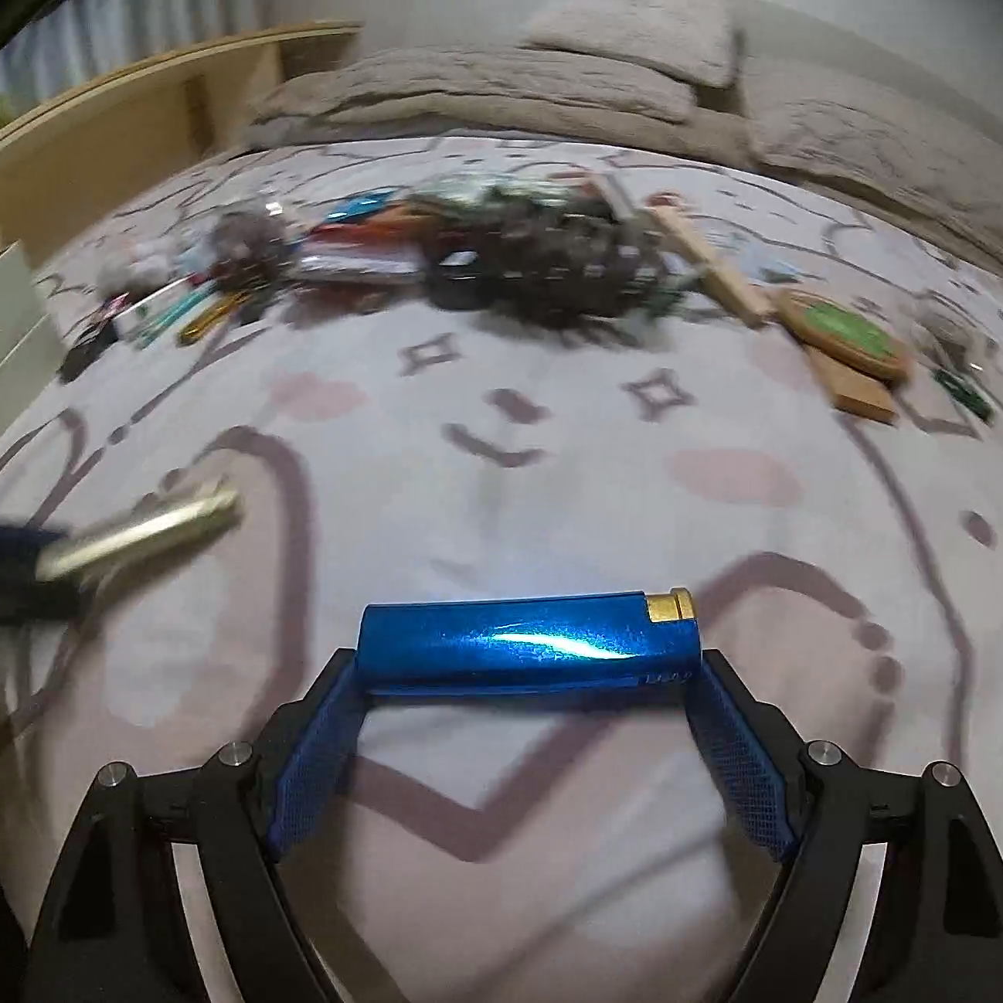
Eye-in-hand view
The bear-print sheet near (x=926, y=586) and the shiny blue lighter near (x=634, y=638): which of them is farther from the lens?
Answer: bear-print sheet
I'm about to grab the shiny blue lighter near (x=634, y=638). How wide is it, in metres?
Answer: 0.022
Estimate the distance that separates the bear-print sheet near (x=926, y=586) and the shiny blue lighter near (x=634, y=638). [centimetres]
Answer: 11.9
